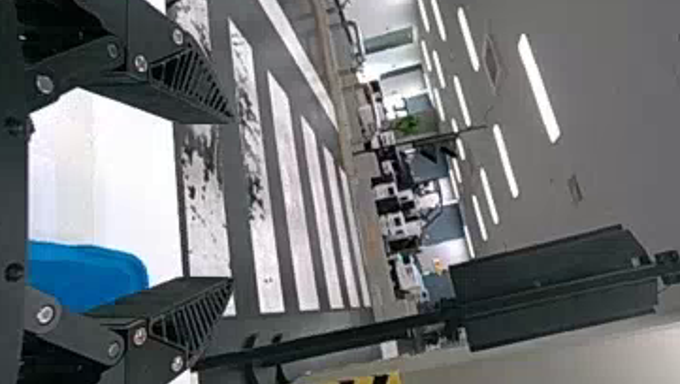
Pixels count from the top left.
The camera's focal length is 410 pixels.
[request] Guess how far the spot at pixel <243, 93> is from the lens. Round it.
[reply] 3.2 meters
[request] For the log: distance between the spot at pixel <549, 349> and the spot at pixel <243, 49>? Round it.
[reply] 3.0 meters
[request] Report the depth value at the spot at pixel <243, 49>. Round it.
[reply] 3.4 meters
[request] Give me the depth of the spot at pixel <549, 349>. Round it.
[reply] 2.0 meters
